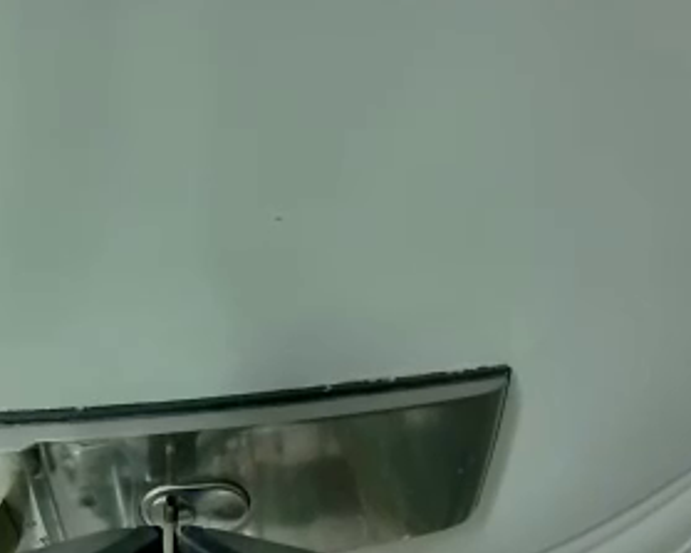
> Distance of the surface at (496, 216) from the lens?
Close to 15.1 centimeters.
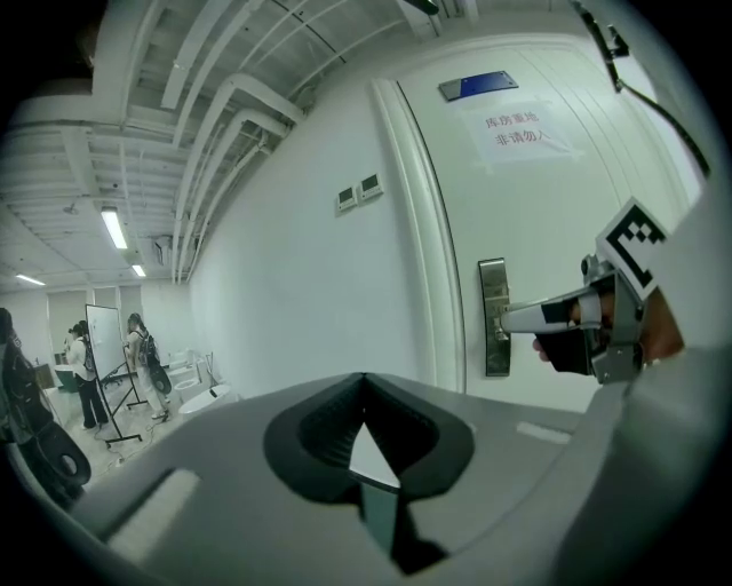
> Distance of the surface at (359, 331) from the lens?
Close to 61.7 centimeters.
